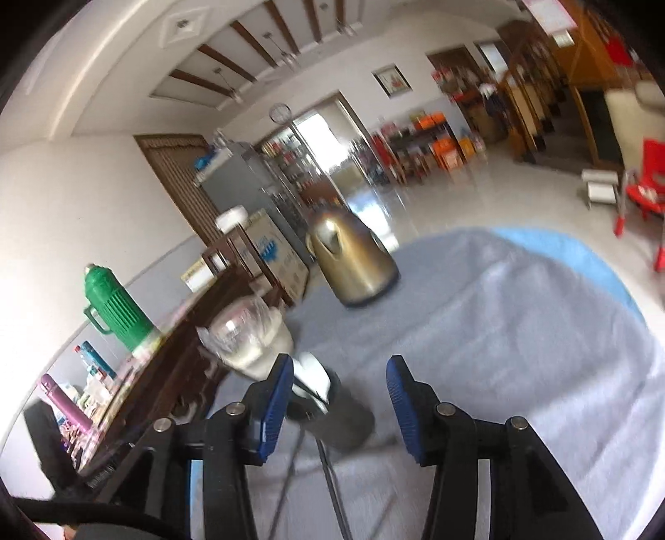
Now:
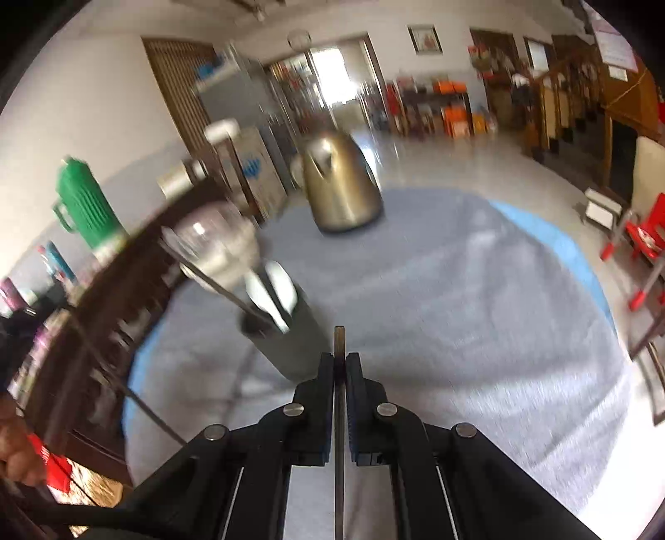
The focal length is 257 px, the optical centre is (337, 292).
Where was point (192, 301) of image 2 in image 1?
[237, 391]
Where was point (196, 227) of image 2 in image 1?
[228, 324]
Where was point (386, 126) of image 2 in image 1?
[384, 178]
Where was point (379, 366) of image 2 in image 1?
hidden
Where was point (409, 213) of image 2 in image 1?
[422, 268]
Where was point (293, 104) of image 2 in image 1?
[292, 178]
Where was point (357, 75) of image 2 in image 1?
[343, 135]
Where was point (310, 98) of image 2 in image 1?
[306, 168]
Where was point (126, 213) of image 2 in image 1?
[156, 312]
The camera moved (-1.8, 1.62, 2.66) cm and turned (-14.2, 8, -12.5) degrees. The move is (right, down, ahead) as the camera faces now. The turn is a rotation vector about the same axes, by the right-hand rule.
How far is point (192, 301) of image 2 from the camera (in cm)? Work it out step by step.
Match in image 1: (237, 391)
Lens distortion: too large to triangulate
Depth ~ 53.7 cm
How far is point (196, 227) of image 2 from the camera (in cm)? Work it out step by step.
Match in image 1: (228, 324)
Lens distortion: too large to triangulate
Depth ~ 43.3 cm
